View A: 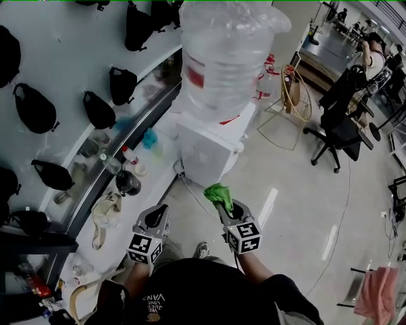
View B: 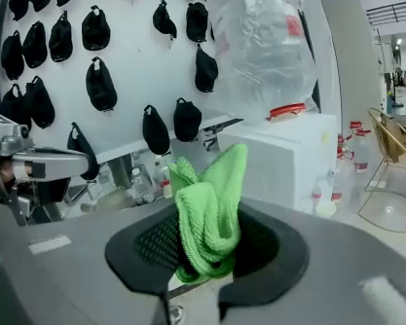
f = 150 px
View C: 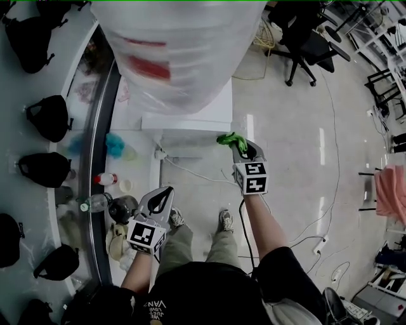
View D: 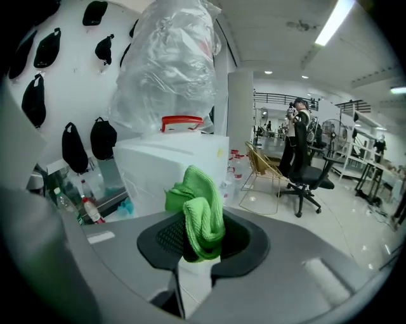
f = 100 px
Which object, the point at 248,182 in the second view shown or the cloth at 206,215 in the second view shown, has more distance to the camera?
The point at 248,182 in the second view shown.
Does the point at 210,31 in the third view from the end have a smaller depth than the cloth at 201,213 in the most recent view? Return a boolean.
False
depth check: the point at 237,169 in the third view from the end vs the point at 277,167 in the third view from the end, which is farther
The point at 277,167 in the third view from the end.
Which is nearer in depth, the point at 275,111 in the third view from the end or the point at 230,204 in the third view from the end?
The point at 230,204 in the third view from the end.
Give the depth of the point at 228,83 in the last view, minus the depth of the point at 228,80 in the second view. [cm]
101.7 cm.
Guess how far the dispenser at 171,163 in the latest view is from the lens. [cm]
~12.1 cm.
